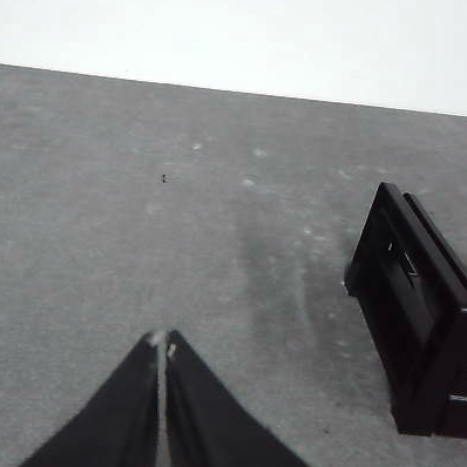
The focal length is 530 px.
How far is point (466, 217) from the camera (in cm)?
46.0
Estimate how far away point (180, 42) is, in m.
0.671
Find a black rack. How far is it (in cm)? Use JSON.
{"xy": [449, 331], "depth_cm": 22.7}
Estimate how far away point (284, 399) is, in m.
0.270
